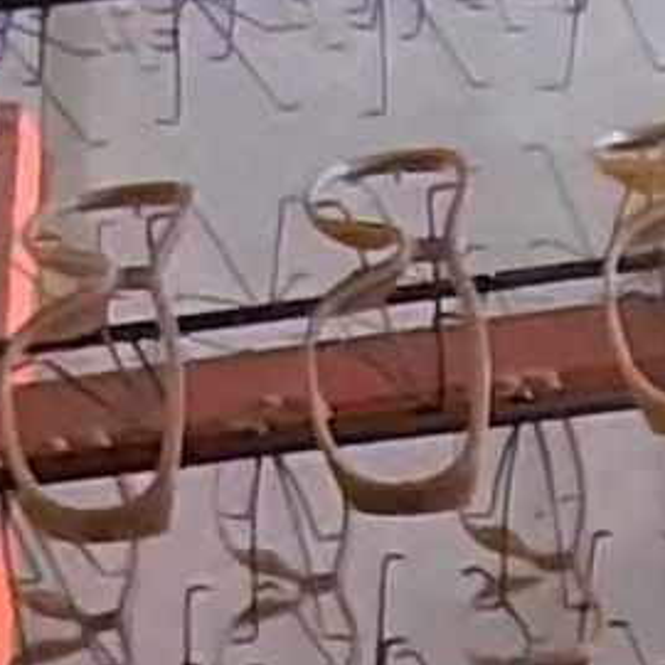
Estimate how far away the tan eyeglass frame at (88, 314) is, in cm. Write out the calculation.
Endpoints: (97, 187), (88, 546)
Actual size ≈ 11.0 cm
Size in the image = √((97 − 88)² + (546 − 187)²) = 359 px
Focal length ≈ 1610 px
Distance from the camera = focal length × actual size / size in the image = 1610 × 11.0 / 359 = 49.3 cm
